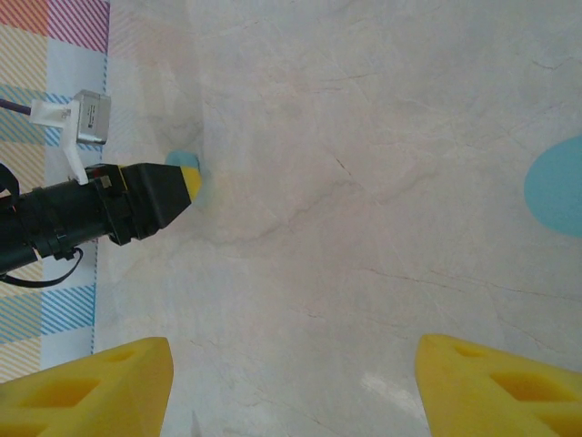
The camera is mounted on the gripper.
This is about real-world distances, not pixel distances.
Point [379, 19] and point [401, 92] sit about 0.052 m from each other.
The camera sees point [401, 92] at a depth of 0.215 m.
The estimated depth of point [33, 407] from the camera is 0.062 m.
